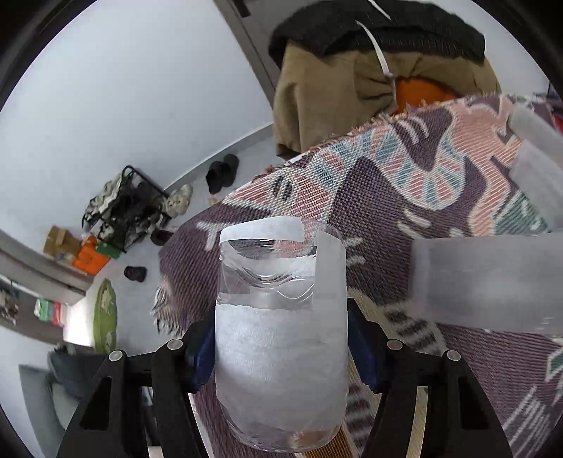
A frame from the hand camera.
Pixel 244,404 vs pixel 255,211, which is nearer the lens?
Pixel 244,404
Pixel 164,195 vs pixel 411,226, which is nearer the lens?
Pixel 411,226
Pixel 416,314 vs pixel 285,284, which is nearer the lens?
Pixel 285,284
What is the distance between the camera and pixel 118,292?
140.5 centimeters
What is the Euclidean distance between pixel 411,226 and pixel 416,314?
7.7 centimeters
